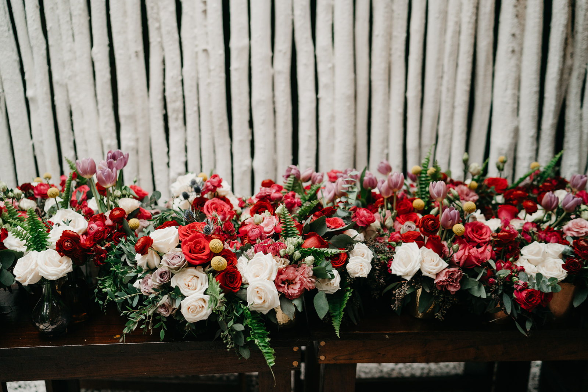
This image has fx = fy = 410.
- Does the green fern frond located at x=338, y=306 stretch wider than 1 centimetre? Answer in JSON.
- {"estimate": true}
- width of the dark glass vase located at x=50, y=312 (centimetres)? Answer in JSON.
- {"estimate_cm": 6.9}
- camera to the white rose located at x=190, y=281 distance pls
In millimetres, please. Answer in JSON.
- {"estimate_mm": 701}
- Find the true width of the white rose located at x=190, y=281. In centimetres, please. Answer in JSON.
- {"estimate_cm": 6.2}
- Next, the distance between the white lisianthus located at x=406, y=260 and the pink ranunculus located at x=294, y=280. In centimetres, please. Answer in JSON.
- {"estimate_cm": 21.7}
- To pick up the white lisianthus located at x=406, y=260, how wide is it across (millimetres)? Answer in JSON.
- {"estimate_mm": 52}
